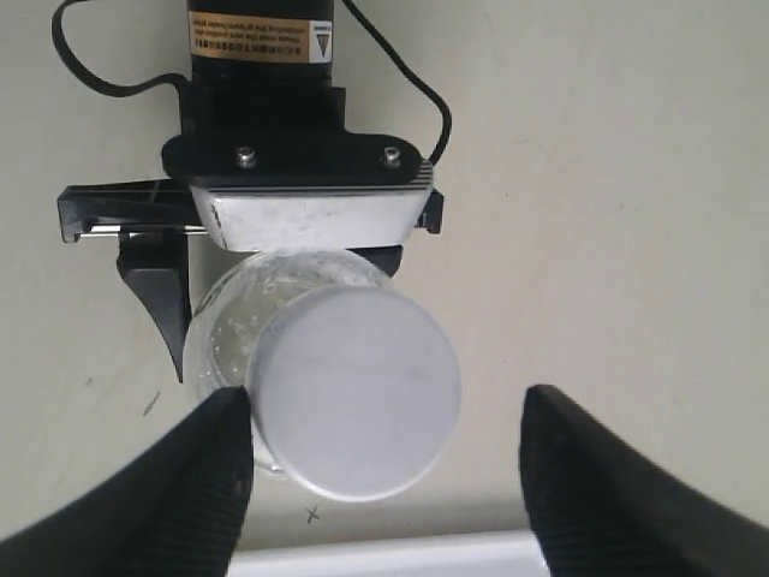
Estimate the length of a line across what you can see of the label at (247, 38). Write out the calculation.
Actual size ≈ 5.4 cm
Opposite edges: (190, 34), (331, 44)
Size in pixels = √((331 − 190)² + (44 − 34)²) = 141 px
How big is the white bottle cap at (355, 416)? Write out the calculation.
Actual size ≈ 3.8 cm
Opposite edges: (355, 289), (355, 501)
Size in pixels = 501 − 289 = 212 px
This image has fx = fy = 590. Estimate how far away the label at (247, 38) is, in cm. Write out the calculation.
Distance from the camera = focal length × actual size ÷ size in pixels = 590 × 5.4 ÷ 141 = 22.6 cm
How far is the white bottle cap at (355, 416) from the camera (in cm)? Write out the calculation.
Distance from the camera = focal length × actual size ÷ size in pixels = 590 × 3.8 ÷ 212 = 10.6 cm
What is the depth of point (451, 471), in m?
0.360
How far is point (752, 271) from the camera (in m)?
0.441
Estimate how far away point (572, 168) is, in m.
0.402
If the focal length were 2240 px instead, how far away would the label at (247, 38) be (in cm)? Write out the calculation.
Distance from the camera = focal length × actual size ÷ size in pixels = 2240 × 5.4 ÷ 141 = 85.8 cm
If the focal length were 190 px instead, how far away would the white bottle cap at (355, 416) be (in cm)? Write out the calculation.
Distance from the camera = focal length × actual size ÷ size in pixels = 190 × 3.8 ÷ 212 = 3.4 cm
